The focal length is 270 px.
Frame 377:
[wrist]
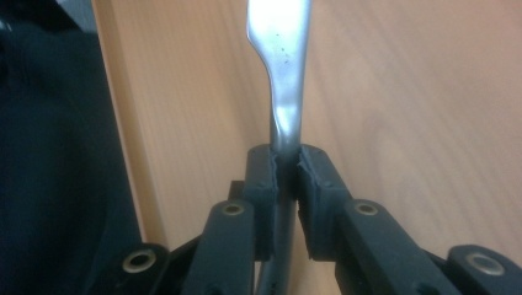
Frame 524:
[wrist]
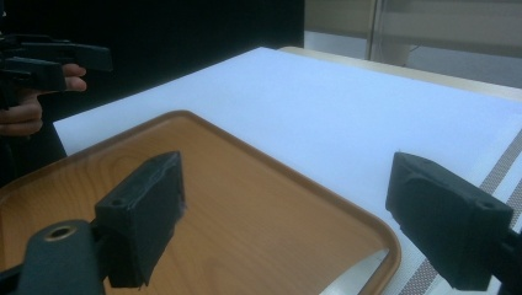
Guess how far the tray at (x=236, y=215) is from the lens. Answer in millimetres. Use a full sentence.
The distance from the camera to the tray at (x=236, y=215) comes out to 261 millimetres.
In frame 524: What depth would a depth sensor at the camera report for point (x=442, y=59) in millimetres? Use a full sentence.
From the lens, point (x=442, y=59) is about 1511 millimetres away.
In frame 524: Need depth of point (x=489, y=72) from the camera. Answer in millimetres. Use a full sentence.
Relative to the camera, point (x=489, y=72) sits at a depth of 1389 millimetres.
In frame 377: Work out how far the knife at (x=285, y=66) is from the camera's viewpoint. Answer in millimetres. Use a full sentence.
From the lens, the knife at (x=285, y=66) is about 79 millimetres away.
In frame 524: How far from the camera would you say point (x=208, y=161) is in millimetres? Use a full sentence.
Along the camera's viewing axis, point (x=208, y=161) is 336 millimetres out.
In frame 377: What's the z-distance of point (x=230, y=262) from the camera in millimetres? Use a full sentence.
The distance from the camera to point (x=230, y=262) is 49 millimetres.
